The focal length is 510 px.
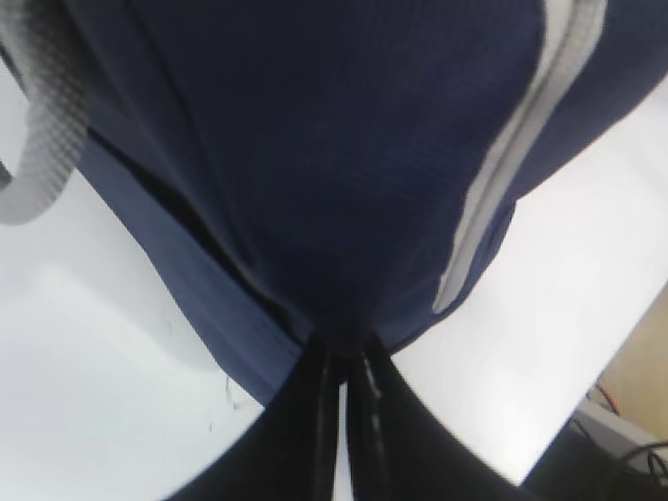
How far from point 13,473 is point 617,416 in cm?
91.2

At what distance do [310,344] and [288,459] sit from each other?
3.8 centimetres

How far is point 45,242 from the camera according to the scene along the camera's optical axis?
0.885 feet

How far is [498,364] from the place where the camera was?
30.3 cm

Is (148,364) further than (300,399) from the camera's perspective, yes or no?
Yes

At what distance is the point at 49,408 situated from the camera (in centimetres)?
25.8

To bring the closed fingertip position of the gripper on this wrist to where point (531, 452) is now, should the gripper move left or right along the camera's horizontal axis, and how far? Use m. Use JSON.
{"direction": "right", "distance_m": 0.111}

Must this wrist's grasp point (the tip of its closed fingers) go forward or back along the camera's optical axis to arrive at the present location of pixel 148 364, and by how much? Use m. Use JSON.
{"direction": "forward", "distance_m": 0.148}

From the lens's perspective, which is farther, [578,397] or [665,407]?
[665,407]

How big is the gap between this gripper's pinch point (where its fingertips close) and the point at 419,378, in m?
0.185

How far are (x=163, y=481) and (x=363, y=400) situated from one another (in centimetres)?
21.8

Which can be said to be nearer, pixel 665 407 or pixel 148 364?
pixel 148 364

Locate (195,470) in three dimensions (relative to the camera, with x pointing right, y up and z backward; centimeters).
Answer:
(-7.0, -12.0, -26.3)

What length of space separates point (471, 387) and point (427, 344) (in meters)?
0.035

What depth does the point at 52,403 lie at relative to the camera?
0.847 feet

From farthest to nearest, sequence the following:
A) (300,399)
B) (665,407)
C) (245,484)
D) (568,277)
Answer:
(665,407), (568,277), (300,399), (245,484)

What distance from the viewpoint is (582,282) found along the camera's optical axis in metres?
0.323

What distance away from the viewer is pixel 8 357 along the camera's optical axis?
0.258 m

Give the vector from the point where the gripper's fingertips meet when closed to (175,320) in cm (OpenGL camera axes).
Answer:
(-8.7, -1.1, -15.4)

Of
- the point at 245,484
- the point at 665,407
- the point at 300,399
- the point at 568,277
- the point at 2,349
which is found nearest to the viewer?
the point at 245,484

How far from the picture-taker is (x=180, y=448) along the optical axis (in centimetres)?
26.5

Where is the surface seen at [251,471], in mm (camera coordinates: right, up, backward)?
(-11, -30, -66)

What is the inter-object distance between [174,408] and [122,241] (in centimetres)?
9.2

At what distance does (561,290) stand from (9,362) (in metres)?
0.309

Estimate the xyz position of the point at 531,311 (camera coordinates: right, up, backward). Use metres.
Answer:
(0.120, -0.047, -0.313)

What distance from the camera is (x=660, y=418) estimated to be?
1.162m

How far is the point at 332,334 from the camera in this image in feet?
0.390
